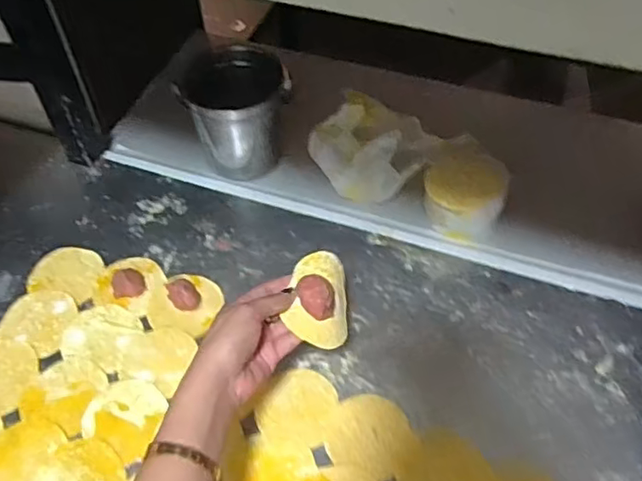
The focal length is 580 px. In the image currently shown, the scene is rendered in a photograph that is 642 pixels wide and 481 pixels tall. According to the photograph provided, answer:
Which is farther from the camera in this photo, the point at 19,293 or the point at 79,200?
the point at 79,200

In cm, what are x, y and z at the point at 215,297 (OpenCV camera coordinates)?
(-12.0, 6.4, 65.6)

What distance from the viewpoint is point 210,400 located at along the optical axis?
41.8cm

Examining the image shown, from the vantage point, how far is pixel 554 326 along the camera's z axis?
635 mm

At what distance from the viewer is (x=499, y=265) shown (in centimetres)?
69.3

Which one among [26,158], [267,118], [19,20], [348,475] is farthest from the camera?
[26,158]

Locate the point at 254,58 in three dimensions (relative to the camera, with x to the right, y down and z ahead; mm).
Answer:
(-83, -229, 724)

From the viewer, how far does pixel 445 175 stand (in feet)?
2.28

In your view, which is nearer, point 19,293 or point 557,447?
point 557,447

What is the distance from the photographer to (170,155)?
0.82 meters

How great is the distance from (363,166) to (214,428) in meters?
0.41

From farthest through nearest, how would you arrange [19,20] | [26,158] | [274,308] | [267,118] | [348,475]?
[26,158] > [267,118] > [19,20] > [348,475] > [274,308]

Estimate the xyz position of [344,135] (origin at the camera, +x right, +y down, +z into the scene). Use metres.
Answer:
(0.031, -0.135, 0.738)

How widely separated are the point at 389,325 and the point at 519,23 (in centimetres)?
32.8

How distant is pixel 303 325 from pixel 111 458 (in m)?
0.23

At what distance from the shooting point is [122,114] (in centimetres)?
84.1

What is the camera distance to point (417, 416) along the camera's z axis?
56.8 centimetres

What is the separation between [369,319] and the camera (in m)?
0.64

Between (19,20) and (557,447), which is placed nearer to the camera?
(557,447)

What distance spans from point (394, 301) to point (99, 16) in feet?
1.76

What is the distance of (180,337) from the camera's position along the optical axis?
2.050ft

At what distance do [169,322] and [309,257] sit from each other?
0.696 ft

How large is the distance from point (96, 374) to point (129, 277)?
0.368ft
